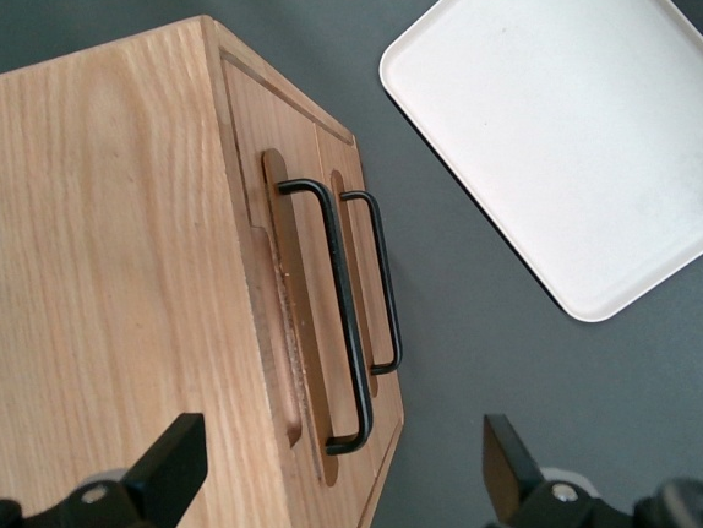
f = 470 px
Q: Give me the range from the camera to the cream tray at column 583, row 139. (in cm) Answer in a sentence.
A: The range from the camera to the cream tray at column 583, row 139 is 48.6 cm.
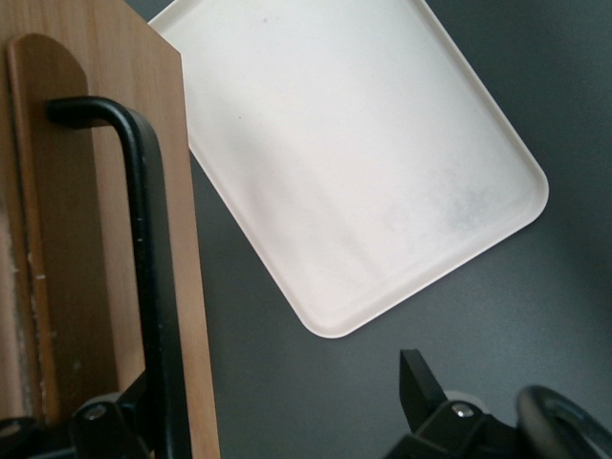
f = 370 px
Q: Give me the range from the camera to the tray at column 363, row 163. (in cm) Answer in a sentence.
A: The range from the camera to the tray at column 363, row 163 is 36.4 cm.
